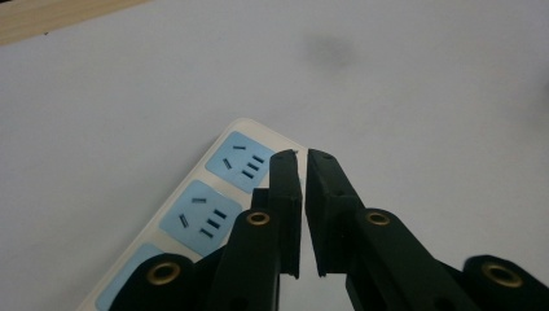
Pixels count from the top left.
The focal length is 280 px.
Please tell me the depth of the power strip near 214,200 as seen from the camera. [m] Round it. about 0.16 metres
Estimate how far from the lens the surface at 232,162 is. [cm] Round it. about 17 centimetres
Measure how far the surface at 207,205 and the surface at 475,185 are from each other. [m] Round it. about 0.21 metres
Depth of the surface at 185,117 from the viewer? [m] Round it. about 0.22 metres
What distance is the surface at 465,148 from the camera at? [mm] about 248 millimetres
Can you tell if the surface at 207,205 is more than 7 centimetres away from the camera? yes
